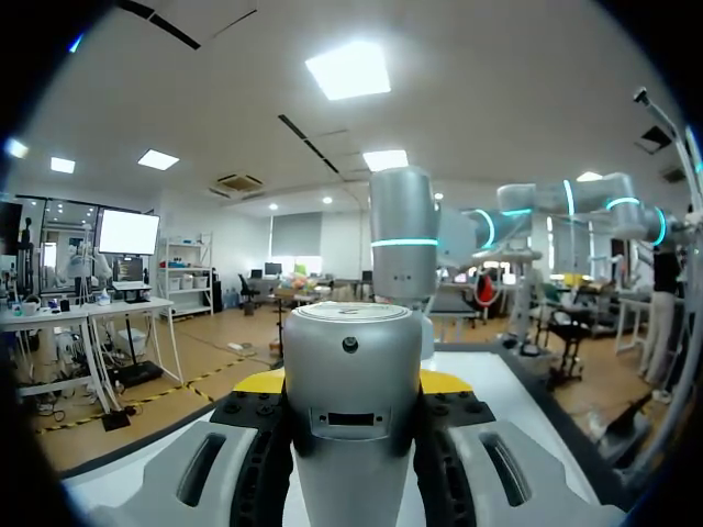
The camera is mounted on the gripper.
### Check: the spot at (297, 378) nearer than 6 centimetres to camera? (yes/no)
No.

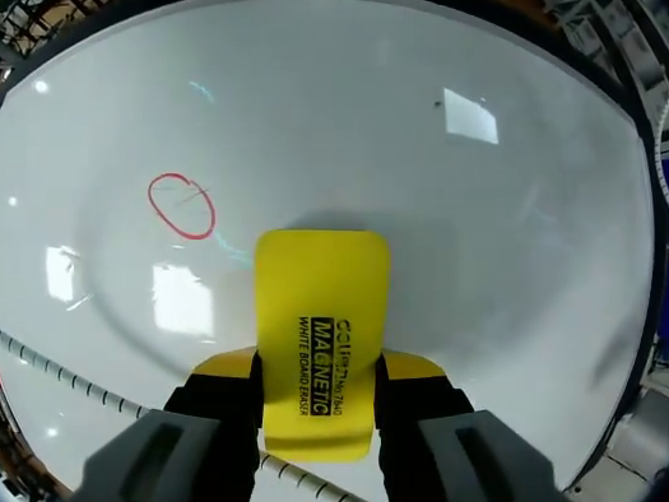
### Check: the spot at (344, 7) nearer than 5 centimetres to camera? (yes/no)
No.

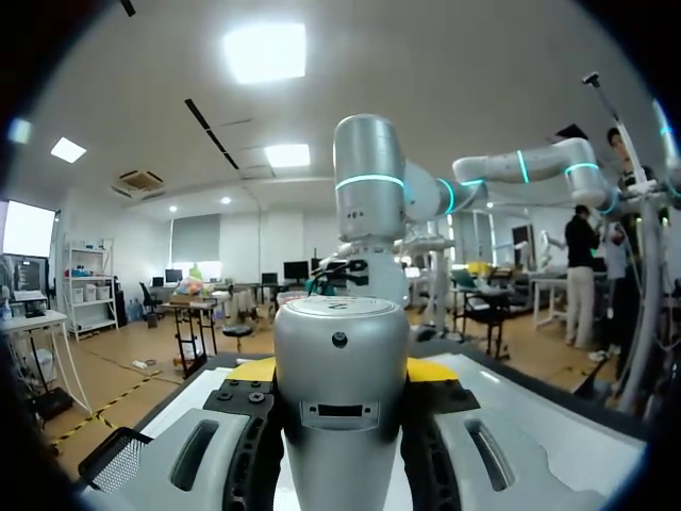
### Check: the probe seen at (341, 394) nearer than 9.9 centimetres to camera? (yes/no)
Yes.

